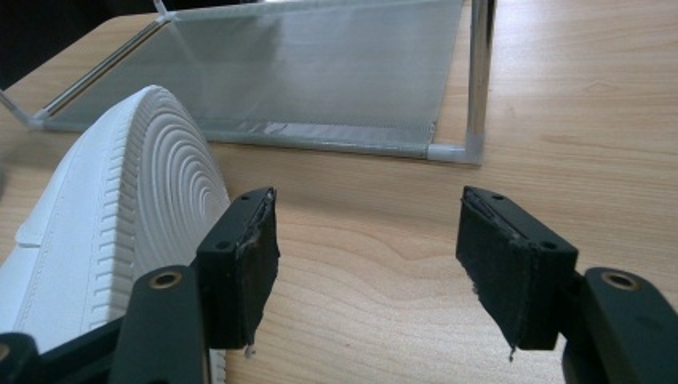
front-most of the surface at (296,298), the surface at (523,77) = surface at (296,298)
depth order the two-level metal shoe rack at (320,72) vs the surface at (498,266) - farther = two-level metal shoe rack at (320,72)
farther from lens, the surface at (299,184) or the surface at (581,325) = surface at (299,184)
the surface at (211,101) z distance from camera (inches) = 13.8
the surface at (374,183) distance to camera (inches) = 9.3
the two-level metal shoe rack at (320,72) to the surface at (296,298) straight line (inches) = 9.0
